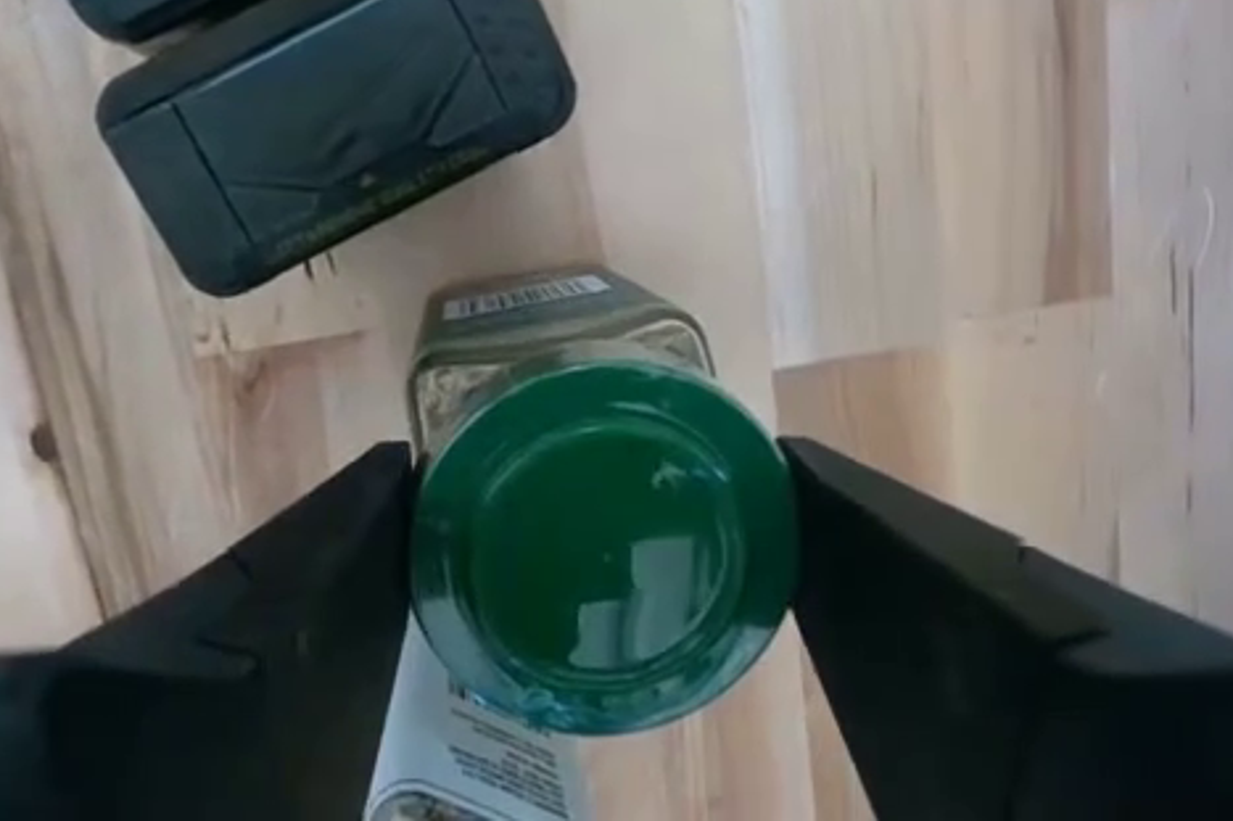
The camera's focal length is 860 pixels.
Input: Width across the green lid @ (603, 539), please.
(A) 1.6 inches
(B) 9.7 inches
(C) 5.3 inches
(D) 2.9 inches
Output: (A)
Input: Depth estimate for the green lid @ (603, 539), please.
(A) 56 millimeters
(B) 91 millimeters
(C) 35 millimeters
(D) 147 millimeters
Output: (B)
